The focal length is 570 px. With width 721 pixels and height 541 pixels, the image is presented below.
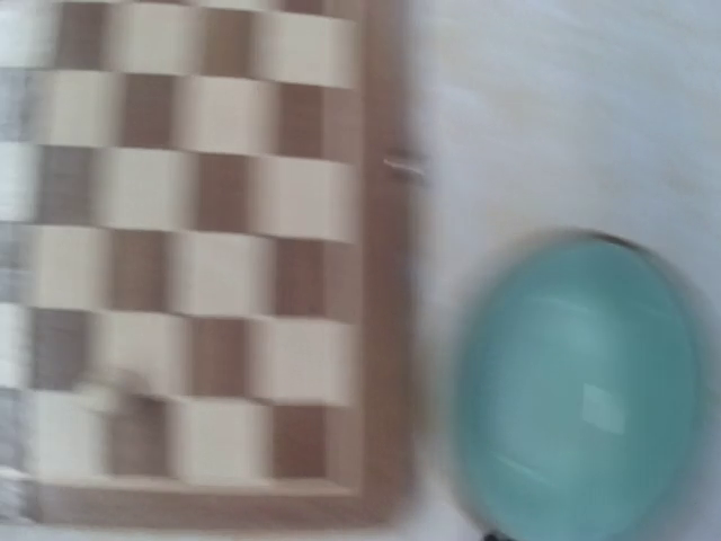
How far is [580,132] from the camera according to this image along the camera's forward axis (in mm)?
270

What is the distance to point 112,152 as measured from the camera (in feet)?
0.671

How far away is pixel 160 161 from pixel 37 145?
49mm

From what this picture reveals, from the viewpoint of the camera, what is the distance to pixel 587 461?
0.217 metres

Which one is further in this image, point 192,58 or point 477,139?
point 477,139

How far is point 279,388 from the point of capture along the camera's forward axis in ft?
0.687

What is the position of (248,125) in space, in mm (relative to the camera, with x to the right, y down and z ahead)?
(-41, -56, 215)

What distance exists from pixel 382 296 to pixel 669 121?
0.634 ft

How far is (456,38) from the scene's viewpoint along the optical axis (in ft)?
0.858

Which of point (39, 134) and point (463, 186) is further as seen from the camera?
point (463, 186)

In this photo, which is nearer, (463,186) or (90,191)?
(90,191)

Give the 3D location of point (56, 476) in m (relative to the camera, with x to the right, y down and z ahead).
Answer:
(-0.110, 0.076, 0.191)

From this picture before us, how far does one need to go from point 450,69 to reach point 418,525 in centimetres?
20.8

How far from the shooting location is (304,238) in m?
0.216

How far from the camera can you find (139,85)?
20.8cm

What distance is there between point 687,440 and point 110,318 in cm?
22.5

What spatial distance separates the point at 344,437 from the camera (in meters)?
0.212

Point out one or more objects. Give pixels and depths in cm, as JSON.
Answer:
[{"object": "green bowl", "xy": [580, 373], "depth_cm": 23.0}]
